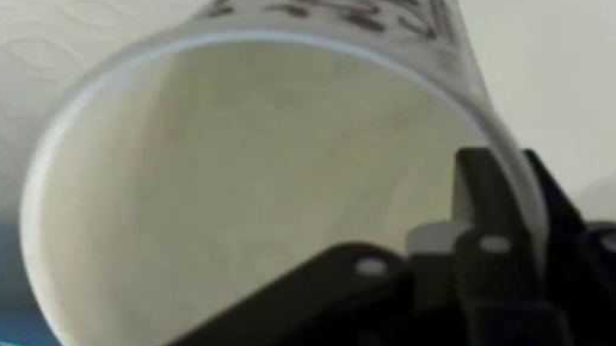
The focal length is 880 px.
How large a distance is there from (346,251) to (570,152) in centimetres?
23.0

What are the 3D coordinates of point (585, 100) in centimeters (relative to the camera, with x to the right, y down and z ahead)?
(10.5, -2.7, 32.5)

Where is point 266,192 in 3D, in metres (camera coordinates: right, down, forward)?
(-0.010, 0.005, 0.222)

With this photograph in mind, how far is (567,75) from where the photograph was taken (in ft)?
1.055

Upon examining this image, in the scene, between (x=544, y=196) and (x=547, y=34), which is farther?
(x=547, y=34)

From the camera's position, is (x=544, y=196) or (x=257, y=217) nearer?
(x=544, y=196)

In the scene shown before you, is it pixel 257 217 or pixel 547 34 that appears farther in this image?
pixel 547 34

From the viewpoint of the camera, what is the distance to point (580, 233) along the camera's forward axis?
0.439 feet

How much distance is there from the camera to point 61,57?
33.1 cm

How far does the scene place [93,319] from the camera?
16.9 centimetres

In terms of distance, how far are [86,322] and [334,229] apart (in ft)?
0.252

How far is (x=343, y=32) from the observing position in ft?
0.451

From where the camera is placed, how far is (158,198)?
191mm

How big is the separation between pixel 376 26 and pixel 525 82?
0.192 meters

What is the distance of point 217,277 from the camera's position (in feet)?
0.654

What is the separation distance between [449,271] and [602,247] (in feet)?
0.074

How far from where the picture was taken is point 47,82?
33.5 cm

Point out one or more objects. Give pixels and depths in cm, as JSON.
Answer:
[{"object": "cup", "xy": [285, 166], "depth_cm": 23.0}]
